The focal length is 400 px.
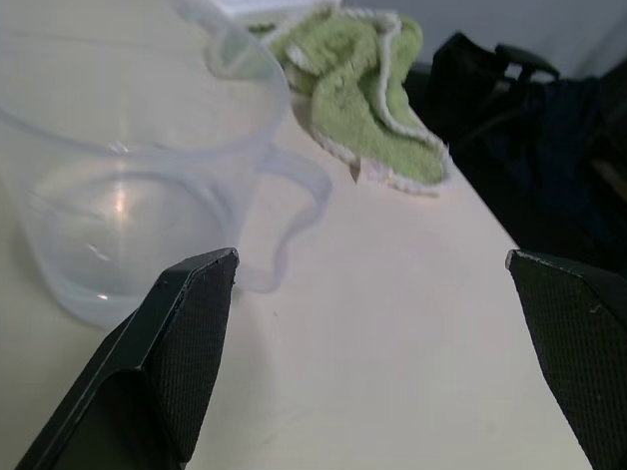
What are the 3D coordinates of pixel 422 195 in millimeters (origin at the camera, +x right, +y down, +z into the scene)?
(89, -32, 321)

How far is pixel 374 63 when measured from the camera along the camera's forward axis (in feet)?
1.155

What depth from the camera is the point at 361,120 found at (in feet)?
1.071

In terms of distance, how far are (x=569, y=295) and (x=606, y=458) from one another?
28mm

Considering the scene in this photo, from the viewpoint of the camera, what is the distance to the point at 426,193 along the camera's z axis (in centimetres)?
32.5

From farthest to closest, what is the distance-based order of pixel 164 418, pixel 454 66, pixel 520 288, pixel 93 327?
pixel 454 66
pixel 93 327
pixel 520 288
pixel 164 418

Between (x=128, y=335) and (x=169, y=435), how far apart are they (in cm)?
1.8

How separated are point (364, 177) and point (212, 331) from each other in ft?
0.795

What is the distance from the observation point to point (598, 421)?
68mm

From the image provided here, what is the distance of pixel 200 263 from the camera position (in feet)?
0.265

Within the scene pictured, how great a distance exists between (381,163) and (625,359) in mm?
265

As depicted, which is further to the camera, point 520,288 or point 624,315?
point 520,288

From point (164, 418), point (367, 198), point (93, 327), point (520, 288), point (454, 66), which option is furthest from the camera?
point (454, 66)

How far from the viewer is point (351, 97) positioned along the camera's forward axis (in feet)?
1.067

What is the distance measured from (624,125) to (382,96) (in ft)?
2.639

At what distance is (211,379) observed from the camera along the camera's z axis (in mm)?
80

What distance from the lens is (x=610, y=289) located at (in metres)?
0.071

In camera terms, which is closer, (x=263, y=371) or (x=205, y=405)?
(x=205, y=405)

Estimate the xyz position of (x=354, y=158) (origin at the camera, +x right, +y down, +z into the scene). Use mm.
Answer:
(32, -60, 309)

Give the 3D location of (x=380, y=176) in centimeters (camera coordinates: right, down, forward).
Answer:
(5.3, -4.7, 31.3)

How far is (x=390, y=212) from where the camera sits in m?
0.290

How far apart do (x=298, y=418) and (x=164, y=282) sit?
0.116 m

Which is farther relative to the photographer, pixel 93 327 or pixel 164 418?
pixel 93 327
